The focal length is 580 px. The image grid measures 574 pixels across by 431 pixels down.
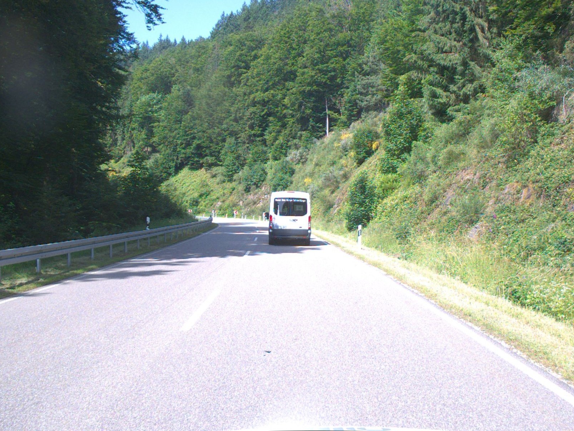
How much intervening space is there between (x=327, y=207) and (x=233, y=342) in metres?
55.0

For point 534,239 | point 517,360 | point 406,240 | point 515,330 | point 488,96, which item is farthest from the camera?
point 488,96

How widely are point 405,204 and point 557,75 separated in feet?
34.6

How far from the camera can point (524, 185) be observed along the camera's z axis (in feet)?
69.6

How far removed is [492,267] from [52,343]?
10.8 meters

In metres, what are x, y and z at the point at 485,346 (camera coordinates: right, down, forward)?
(2.38, 1.49, 6.87)

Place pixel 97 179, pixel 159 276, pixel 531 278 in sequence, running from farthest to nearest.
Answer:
pixel 97 179
pixel 159 276
pixel 531 278

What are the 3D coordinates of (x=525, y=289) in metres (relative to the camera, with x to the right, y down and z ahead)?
(4.71, 1.39, 11.26)

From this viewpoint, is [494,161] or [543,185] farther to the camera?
[494,161]

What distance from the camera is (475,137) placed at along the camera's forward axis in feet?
94.9

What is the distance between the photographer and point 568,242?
13418 millimetres

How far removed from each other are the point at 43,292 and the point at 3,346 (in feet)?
16.2

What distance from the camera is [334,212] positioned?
57.3 meters

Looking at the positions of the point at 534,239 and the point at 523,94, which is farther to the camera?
the point at 523,94

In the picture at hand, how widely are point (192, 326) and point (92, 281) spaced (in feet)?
21.0

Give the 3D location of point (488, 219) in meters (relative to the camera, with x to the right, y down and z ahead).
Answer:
(7.23, 0.12, 20.49)

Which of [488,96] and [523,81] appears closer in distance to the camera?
[523,81]

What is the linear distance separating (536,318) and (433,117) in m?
39.7

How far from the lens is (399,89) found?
4563 centimetres

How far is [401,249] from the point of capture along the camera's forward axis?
25.0 m

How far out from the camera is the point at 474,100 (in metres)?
39.4

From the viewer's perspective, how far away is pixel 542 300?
1044 centimetres

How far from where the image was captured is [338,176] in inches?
2591
